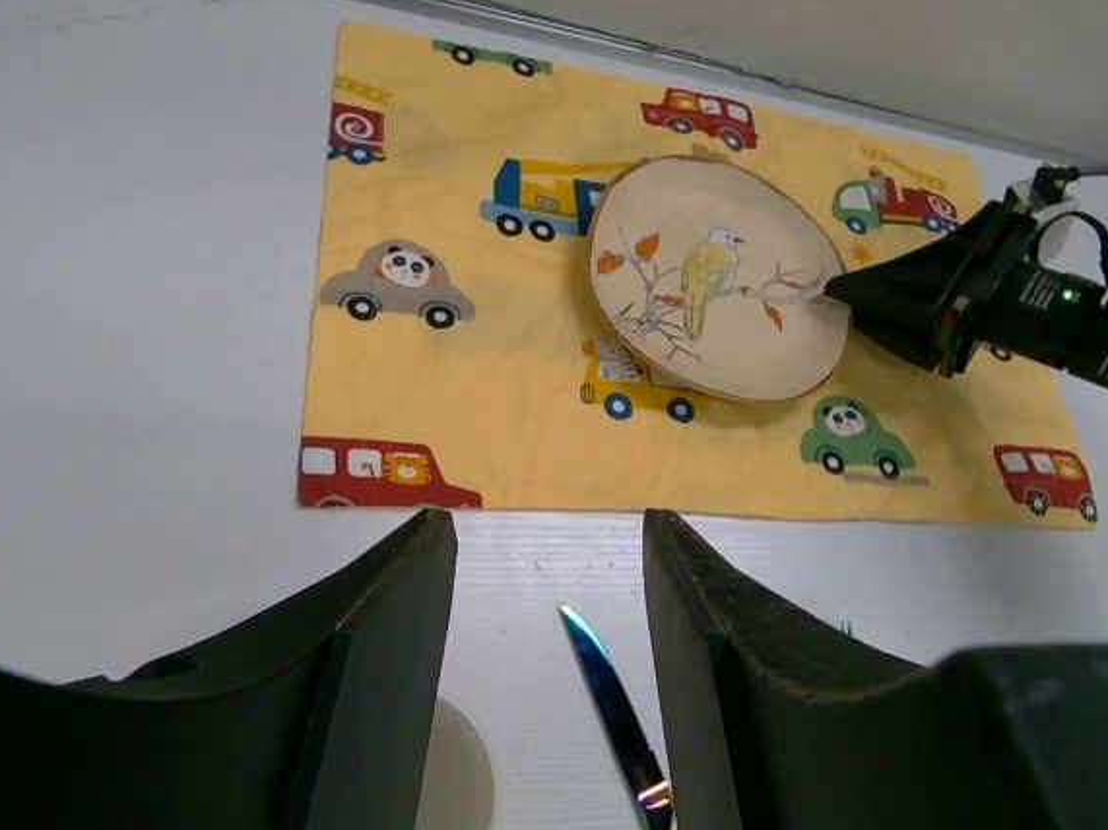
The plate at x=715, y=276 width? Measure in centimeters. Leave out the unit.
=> 19.4
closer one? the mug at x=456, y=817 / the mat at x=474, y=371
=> mug
